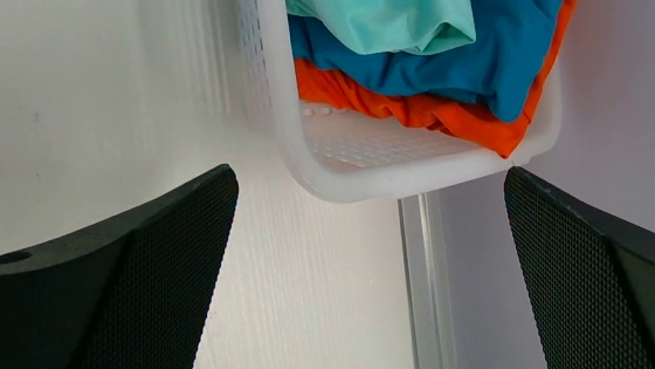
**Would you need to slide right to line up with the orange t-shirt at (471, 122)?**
Yes.

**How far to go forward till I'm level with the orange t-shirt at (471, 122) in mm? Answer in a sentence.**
Along the gripper's pointing direction, the orange t-shirt at (471, 122) lies ahead of the fingertips by 107 millimetres.

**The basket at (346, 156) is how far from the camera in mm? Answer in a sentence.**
As far as I can tell, the basket at (346, 156) is 256 millimetres from the camera.

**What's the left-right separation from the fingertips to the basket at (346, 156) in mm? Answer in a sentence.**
Lining my fingers up with the basket at (346, 156) takes a sideways move of 14 millimetres to the left.

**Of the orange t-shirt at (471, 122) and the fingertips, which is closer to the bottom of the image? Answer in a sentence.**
The fingertips are closer to the bottom edge than the orange t-shirt at (471, 122).

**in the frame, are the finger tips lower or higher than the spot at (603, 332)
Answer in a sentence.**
In the frame, the finger tips appear higher than the spot at (603, 332).

